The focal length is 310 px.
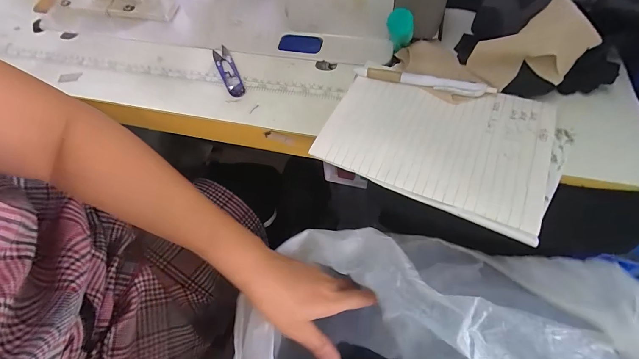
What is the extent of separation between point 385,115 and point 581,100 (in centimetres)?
18.7

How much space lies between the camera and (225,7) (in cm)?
41.9

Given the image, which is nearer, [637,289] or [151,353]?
[637,289]

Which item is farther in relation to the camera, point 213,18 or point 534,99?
point 213,18

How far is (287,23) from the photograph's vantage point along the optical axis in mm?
384

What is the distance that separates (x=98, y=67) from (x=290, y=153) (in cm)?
27.7

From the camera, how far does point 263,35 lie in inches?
15.55

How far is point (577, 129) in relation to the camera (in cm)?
28.2

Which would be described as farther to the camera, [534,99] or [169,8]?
[169,8]

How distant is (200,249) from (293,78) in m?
0.204

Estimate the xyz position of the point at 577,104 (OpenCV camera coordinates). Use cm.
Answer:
(24.5, -7.1, 29.7)

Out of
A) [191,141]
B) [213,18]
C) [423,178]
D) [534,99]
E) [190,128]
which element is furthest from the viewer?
[191,141]

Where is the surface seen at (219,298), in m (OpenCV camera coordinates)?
(-0.141, 0.168, 0.442)

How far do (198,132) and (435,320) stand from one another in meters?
0.304

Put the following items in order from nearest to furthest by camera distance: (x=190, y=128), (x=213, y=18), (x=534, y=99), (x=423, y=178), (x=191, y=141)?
1. (x=423, y=178)
2. (x=534, y=99)
3. (x=190, y=128)
4. (x=213, y=18)
5. (x=191, y=141)

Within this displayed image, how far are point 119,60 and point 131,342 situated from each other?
341 millimetres

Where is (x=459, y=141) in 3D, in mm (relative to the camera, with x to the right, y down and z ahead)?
(131, -35, 291)

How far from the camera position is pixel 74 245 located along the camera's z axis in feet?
0.892

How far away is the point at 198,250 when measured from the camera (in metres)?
0.272

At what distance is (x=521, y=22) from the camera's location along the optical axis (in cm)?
32.5

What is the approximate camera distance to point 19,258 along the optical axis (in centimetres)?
23.8

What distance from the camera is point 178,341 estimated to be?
15.19 inches

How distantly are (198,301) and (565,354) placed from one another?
1.283 ft
